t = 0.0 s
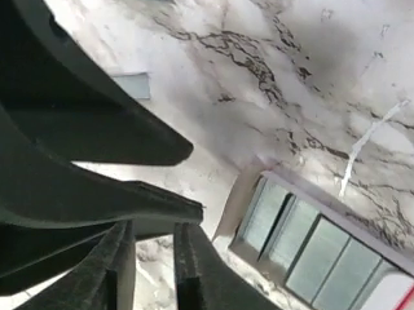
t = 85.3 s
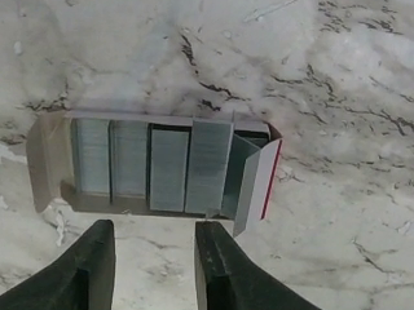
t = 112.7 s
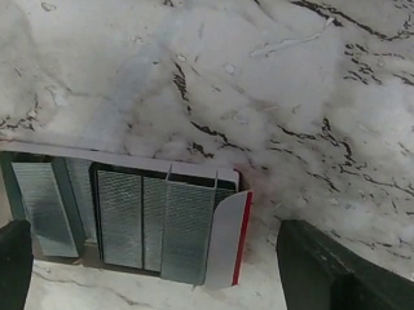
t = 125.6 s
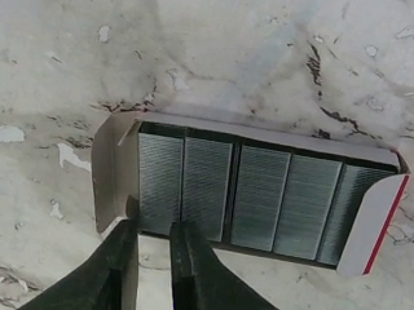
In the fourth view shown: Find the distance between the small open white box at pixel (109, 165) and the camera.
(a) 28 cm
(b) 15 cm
(b)
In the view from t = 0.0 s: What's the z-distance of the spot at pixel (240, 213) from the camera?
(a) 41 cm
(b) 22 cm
(b)
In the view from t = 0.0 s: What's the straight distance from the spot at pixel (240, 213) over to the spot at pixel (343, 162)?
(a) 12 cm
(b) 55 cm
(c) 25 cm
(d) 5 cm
(d)
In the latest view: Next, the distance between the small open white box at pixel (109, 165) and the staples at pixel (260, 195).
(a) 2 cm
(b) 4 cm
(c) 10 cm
(b)
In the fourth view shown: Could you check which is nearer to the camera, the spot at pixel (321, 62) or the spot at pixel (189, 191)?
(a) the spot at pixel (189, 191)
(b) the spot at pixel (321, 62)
(b)
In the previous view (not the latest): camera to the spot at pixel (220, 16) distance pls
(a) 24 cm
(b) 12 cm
(b)
